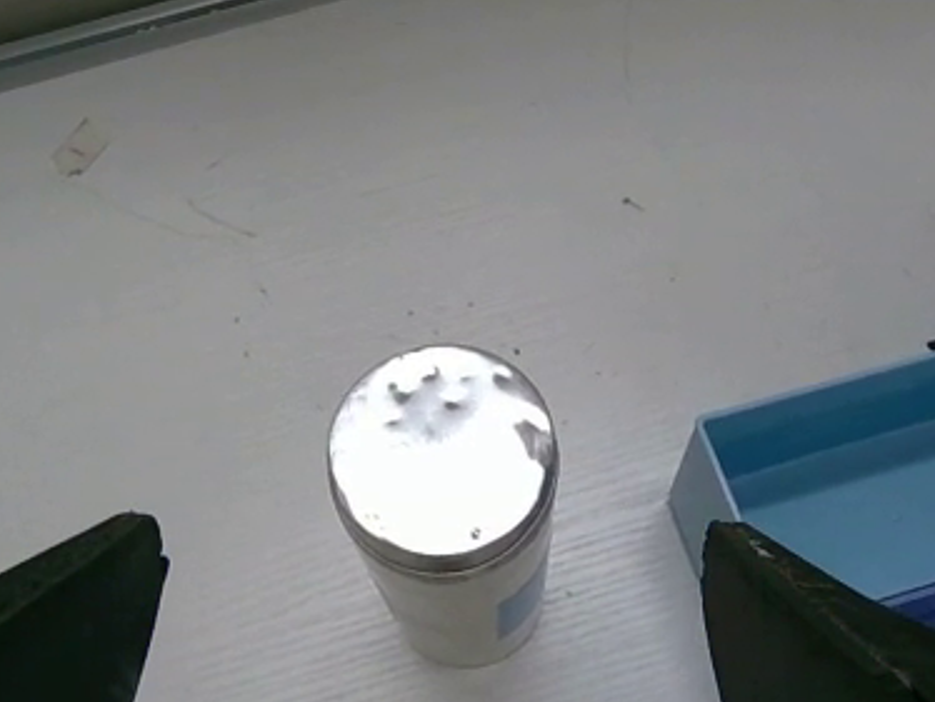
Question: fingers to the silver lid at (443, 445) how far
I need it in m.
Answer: 0.094 m

